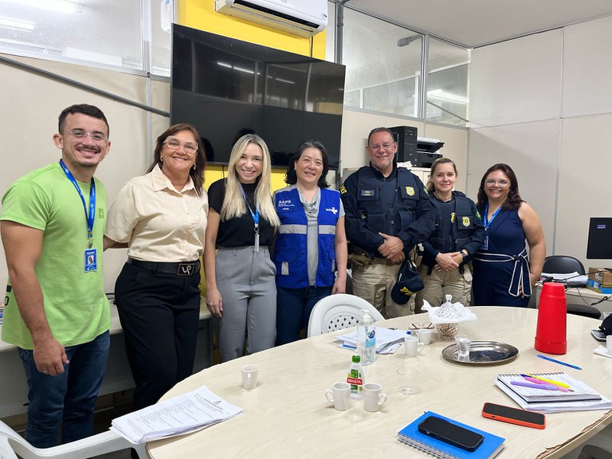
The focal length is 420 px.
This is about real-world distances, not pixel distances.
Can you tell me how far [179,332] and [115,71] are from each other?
183 centimetres

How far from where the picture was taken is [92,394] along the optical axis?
5.92ft

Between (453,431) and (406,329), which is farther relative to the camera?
(406,329)

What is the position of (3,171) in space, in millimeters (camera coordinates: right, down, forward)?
(-1741, -333, 2443)

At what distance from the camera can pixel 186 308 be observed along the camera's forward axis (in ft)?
6.80

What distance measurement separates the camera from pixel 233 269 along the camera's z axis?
2.33 m

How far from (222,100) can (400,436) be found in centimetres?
258

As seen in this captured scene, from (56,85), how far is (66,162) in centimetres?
120

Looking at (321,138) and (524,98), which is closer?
(321,138)

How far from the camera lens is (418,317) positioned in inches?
90.5

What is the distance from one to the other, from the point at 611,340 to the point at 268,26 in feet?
10.1

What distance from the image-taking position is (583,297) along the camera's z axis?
3.33 m

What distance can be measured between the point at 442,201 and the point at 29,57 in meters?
2.83

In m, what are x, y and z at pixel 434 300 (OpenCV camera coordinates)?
(0.94, 0.52, 3.10)

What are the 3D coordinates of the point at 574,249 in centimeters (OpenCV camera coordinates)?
(295, 22, 468)

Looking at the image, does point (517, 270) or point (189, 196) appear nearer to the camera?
point (189, 196)

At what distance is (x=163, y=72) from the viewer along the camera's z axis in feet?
10.1

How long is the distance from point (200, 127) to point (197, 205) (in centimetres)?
105

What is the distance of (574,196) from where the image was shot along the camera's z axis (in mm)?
4680

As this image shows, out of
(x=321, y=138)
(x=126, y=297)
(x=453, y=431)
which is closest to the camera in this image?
(x=453, y=431)

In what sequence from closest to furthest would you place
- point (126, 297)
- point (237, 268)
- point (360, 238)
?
point (126, 297) → point (237, 268) → point (360, 238)

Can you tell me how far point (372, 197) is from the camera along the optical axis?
2.92 meters

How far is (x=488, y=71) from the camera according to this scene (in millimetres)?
5395
